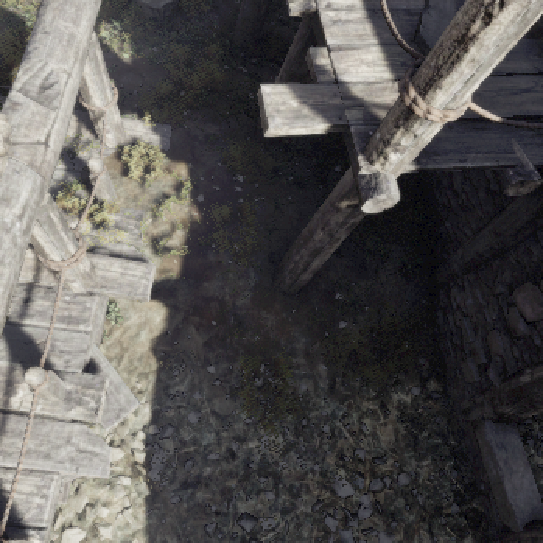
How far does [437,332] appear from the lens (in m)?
7.22

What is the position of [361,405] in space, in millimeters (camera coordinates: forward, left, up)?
(7173, -1212, -1869)

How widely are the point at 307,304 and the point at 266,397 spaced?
1.39 metres

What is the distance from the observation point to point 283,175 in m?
7.40

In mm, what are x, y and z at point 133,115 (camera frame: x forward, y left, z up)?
(7452, 2158, 2397)

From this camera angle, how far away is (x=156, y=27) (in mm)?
8784

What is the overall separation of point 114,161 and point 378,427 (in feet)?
17.5

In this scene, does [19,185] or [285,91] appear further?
[285,91]

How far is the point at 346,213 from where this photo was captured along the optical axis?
16.8 feet

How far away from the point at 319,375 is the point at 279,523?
196 cm

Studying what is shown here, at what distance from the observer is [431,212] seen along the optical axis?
692 centimetres

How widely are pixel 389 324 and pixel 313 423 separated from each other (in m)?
1.76

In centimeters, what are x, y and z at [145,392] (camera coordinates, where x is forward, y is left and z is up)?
(645, 170, -161)

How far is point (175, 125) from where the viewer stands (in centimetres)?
756

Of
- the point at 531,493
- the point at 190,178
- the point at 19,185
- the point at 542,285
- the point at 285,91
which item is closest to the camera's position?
the point at 19,185

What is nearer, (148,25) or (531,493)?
(531,493)

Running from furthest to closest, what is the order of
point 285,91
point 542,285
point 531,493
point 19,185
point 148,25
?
point 148,25
point 531,493
point 542,285
point 285,91
point 19,185

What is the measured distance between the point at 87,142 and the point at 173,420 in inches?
164

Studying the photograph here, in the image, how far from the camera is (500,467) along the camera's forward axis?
6167 mm

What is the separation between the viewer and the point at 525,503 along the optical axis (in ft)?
19.9

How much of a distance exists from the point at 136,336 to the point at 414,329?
3.84 meters

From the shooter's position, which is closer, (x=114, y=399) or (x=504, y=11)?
(x=504, y=11)

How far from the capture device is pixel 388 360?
713 centimetres
